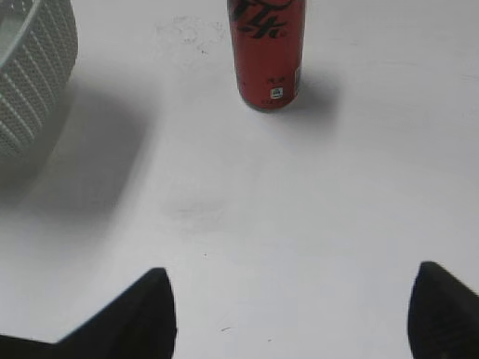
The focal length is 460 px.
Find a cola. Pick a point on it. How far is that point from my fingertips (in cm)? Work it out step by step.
Where the fingertips would meet: pixel (295, 302), depth ≈ 12.1 cm
Cola: pixel (266, 50), depth ≈ 32.9 cm
Forward = object depth - fingertip depth = 32.9 - 12.1 = 20.8 cm
Right of the fingertips ≈ -2.3 cm
Down from the fingertips ≈ -13.7 cm
Distance = sqrt(forward^2 + right^2 + down^2) = sqrt(20.8^2 + (-2.3)^2 + (-13.7)^2) = 25.0 cm
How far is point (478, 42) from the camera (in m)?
0.436
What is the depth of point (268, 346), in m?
0.319
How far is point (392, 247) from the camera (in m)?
0.353
